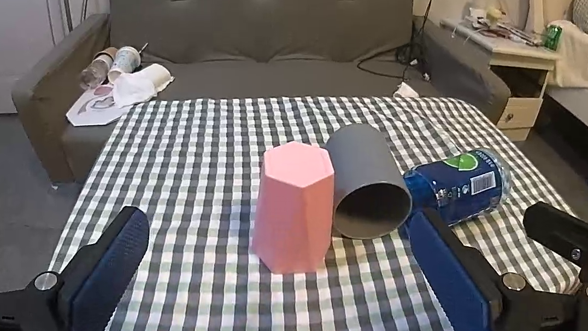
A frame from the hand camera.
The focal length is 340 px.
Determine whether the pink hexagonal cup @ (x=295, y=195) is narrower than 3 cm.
no
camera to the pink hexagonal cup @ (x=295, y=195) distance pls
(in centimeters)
It's about 21.9 cm away.
